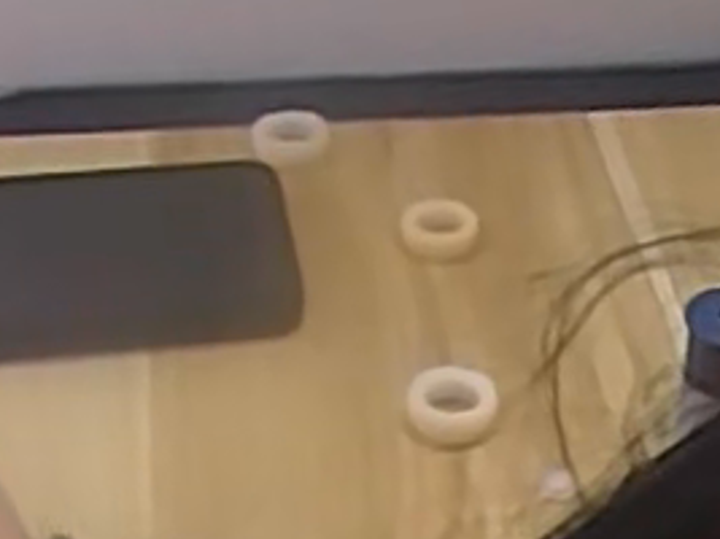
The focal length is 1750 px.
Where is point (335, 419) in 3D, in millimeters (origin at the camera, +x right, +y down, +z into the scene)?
(-6, 38, 456)

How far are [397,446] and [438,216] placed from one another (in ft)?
0.30

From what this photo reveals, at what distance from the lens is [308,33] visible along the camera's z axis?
1.823 ft

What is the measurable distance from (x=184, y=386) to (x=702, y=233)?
0.16 meters

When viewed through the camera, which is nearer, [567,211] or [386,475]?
[386,475]

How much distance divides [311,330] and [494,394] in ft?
0.20

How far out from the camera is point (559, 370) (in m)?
0.47

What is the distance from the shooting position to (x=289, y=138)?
1.814 ft

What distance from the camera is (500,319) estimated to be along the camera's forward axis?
48.6 centimetres

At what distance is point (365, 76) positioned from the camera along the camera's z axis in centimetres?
59.1

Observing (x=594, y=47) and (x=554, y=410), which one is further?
(x=594, y=47)

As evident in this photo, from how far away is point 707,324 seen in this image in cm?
41.0

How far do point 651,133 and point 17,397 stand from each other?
22.4 centimetres

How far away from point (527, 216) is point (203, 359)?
0.368 ft

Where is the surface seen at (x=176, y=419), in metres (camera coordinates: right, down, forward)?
(-0.047, 0.039, 0.462)

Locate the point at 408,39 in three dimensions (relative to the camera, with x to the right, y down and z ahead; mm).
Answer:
(16, -74, 562)

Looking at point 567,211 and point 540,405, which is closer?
point 540,405

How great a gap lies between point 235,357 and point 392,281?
0.05m

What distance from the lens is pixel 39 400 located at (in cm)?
46.7

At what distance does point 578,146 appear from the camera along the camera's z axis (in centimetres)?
56.2

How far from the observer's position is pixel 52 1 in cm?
52.3
